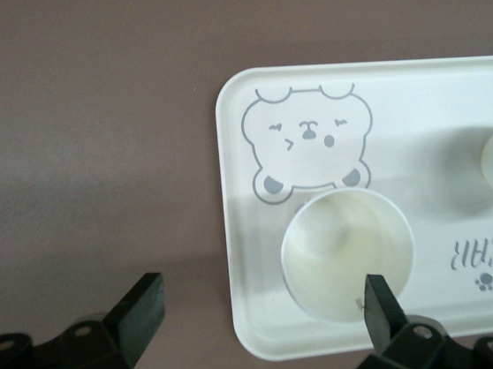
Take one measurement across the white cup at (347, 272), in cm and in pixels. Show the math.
Physical span ≈ 9.2 cm
Edge pixels: (347, 188), (347, 321)
Span in the image = 321 - 188 = 133 px
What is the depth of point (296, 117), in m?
0.267
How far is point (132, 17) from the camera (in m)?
0.260
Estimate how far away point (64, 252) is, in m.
0.256
